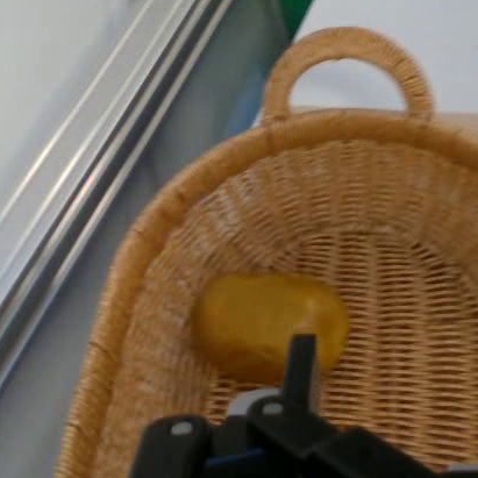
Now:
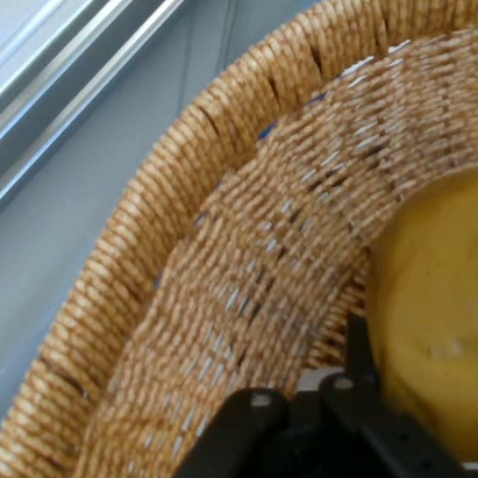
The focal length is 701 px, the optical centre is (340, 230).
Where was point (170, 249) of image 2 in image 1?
[135, 295]
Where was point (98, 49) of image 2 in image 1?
[73, 230]
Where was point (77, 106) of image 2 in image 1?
[67, 268]
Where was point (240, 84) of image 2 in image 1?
[149, 216]
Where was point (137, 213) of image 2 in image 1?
[117, 279]
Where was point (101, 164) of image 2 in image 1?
[86, 308]
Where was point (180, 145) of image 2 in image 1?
[129, 248]
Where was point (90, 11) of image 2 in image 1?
[65, 210]
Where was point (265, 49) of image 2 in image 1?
[157, 199]
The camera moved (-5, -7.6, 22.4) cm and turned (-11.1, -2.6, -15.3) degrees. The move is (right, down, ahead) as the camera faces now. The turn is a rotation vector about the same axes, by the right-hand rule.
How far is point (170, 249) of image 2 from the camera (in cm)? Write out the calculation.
In image 1: (135, 295)
Lens distortion: small
Corrected for the turn = (135, 295) rotated by (11.1, 2.6, 15.3) degrees = (176, 108)
Parallax in y = 108 - 249 = -141 px
Pixels from centre = 108 - 230 = -122 px
Depth = (focal length × move down - pixels from centre × move ahead) / parallax = (701 × (-7.6) - (-122) × 22.4) / (-141) = (-5327.6 - (-2732.8)) / (-141) = -2594.8 / (-141) = 18.4 cm
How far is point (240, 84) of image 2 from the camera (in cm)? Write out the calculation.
In image 1: (149, 216)
Lens distortion: small
Corrected for the turn = (149, 216) rotated by (11.1, 2.6, 15.3) degrees = (206, 33)
Parallax in y = 33 - 84 = -51 px
Pixels from centre = 33 - 230 = -197 px
Depth = (focal length × move down - pixels from centre × move ahead) / parallax = (701 × (-7.6) - (-197) × 22.4) / (-51) = (-5327.6 - (-4412.8)) / (-51) = -914.8 / (-51) = 17.9 cm
